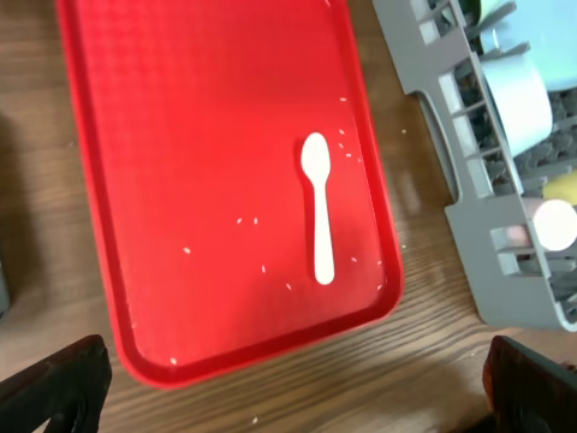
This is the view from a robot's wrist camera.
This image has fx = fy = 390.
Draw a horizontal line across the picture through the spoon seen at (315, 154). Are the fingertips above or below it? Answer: Below.
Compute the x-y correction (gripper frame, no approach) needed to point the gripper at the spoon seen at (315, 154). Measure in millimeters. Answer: 15 mm right, 51 mm down.
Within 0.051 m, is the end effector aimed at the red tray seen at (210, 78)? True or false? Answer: False.
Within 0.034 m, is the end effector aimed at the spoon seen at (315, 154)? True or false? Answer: False.
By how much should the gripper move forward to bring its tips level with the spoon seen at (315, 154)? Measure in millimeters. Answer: 333 mm.
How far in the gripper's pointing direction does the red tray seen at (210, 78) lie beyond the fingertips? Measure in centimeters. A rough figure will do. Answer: 34 cm.
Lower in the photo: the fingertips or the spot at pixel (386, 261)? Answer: The fingertips.
